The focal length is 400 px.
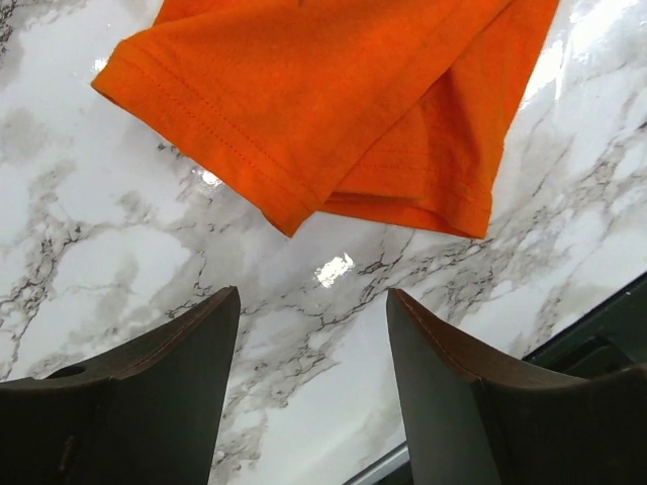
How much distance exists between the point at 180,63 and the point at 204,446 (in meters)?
0.12

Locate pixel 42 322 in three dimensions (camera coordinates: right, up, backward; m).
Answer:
(-0.164, -0.044, -0.227)

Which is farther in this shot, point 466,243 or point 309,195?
point 466,243

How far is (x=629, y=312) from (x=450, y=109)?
0.507 ft

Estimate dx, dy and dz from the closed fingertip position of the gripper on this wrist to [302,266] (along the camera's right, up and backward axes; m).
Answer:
(-0.006, 0.009, -0.063)

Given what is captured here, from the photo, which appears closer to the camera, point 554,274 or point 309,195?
point 309,195

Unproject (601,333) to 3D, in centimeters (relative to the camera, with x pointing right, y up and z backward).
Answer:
(15.4, -4.9, -22.0)

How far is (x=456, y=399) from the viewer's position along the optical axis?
69mm

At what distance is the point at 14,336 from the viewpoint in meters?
0.23

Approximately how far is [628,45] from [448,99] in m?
0.09

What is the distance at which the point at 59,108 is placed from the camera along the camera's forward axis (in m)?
0.19

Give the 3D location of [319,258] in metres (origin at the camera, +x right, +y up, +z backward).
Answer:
(-0.003, -0.006, -0.210)

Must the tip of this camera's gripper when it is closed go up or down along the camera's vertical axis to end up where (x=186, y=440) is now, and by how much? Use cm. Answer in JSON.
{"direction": "down", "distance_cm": 2.8}

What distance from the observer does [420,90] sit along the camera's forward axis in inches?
6.29

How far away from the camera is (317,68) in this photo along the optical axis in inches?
5.94

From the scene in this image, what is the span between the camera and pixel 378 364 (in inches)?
9.06

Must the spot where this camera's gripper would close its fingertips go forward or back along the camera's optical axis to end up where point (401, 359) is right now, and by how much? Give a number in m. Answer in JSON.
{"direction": "back", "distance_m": 0.028}

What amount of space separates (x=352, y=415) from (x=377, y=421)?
16 millimetres

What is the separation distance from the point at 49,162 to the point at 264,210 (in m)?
0.12

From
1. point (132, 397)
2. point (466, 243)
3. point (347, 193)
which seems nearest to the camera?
point (132, 397)

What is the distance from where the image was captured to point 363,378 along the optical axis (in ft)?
0.77

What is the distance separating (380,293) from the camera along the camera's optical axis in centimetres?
21.6

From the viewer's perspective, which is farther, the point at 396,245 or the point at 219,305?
the point at 396,245

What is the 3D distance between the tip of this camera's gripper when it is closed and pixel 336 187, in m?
0.05

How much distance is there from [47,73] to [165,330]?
0.528 ft

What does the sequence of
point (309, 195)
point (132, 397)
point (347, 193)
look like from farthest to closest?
point (347, 193) > point (309, 195) > point (132, 397)

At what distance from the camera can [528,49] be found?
173mm
